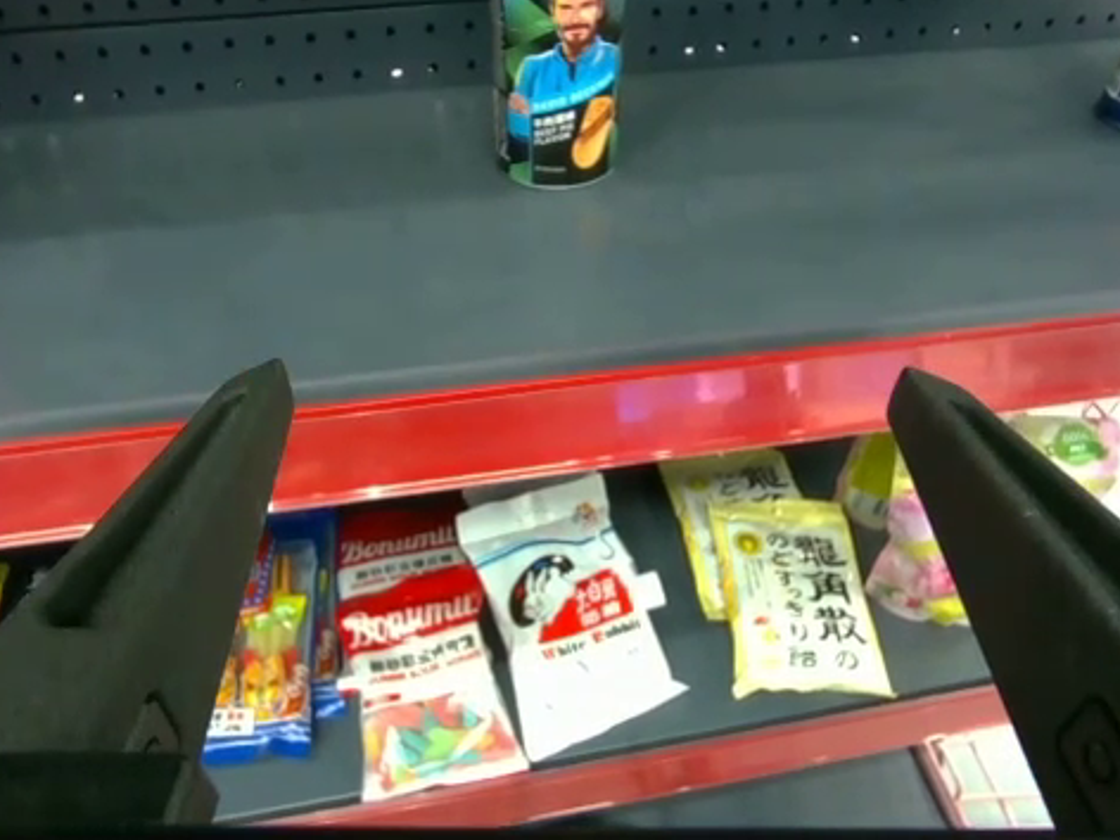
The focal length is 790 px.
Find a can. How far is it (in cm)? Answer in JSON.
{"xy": [556, 22], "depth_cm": 36.3}
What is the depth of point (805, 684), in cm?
65.2
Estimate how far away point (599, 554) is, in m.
0.70
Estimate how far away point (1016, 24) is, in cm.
57.8
